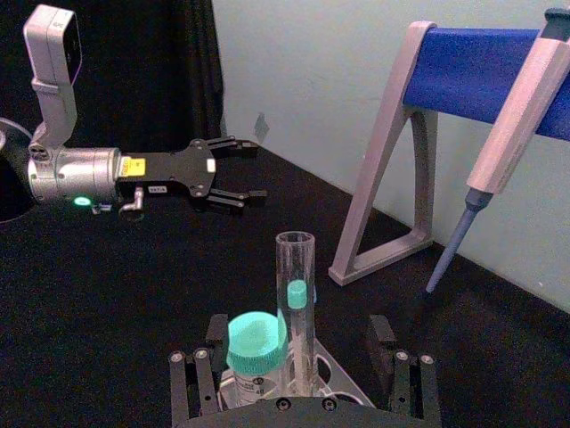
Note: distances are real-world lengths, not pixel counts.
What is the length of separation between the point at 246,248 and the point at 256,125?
1.473 ft

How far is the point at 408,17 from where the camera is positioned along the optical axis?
0.436 metres

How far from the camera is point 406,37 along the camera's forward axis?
12.77 inches

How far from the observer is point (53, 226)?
0.524 meters

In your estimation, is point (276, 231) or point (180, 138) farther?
point (180, 138)

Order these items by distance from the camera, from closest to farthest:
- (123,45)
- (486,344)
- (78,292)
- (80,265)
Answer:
(486,344), (78,292), (80,265), (123,45)

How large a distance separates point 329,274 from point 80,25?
0.796m

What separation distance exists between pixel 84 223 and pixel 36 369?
27.3cm

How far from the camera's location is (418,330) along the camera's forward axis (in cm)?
34.9

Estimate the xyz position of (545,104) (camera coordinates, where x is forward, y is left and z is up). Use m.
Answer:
(0.226, -0.171, 0.071)

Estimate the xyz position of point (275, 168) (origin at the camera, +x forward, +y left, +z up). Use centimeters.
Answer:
(72.2, 1.5, 9.3)

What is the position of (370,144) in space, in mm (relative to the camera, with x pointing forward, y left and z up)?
(359, -90, 72)

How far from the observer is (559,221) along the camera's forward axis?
1.173 ft

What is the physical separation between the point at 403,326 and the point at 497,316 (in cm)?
10.2

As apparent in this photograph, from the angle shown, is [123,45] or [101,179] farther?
[123,45]

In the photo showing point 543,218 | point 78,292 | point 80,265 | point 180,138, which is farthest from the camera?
point 180,138

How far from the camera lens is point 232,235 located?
0.500m

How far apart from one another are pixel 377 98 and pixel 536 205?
253 millimetres

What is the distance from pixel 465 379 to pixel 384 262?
160mm

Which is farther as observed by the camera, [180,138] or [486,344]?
[180,138]

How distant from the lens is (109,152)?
0.346m

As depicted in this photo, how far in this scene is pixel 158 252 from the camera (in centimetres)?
46.3

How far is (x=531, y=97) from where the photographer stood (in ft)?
0.728
